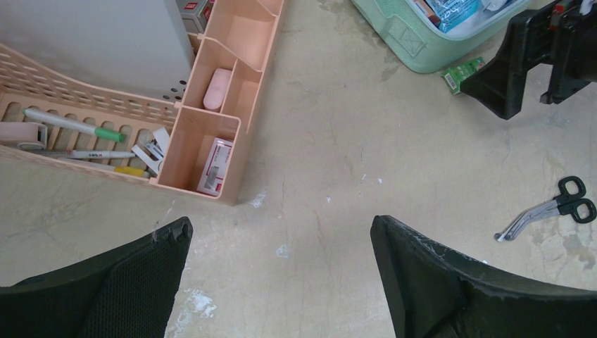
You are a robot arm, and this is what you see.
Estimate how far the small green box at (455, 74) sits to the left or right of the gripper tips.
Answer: Right: 8.3 inches
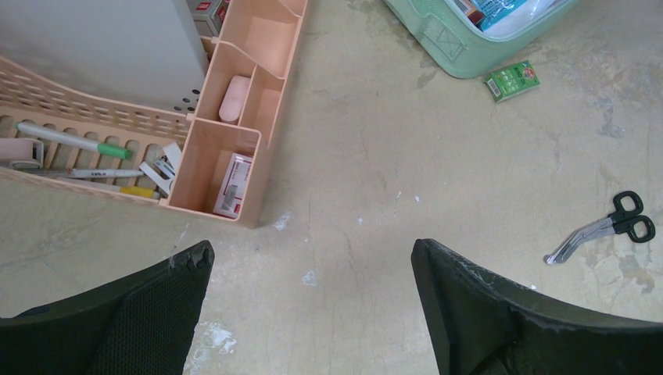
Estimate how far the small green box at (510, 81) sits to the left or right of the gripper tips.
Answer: Right: 8.6 inches
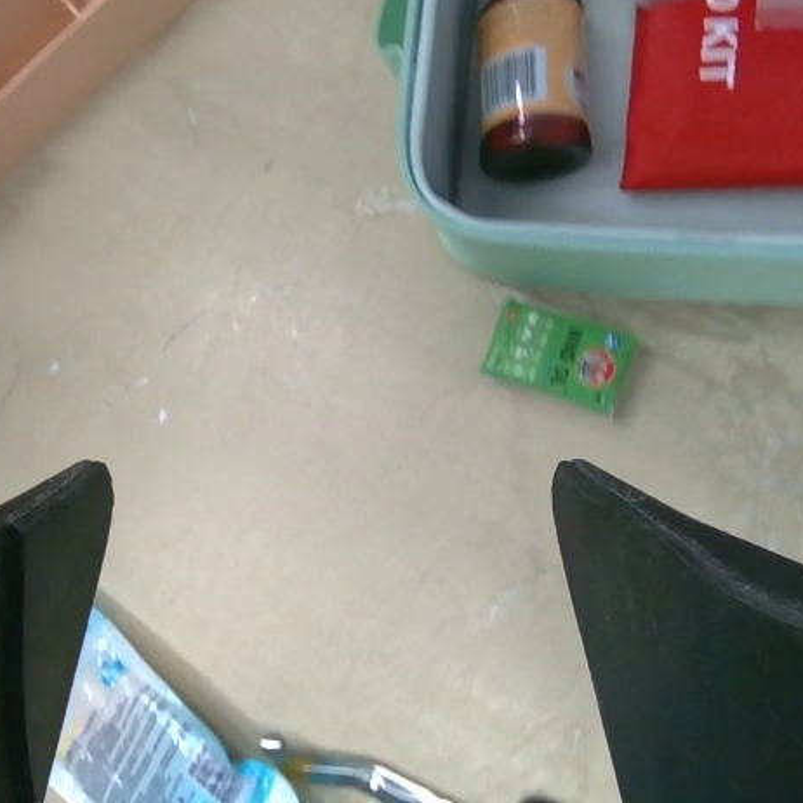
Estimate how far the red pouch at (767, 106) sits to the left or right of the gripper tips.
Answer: Right: 6.5 inches
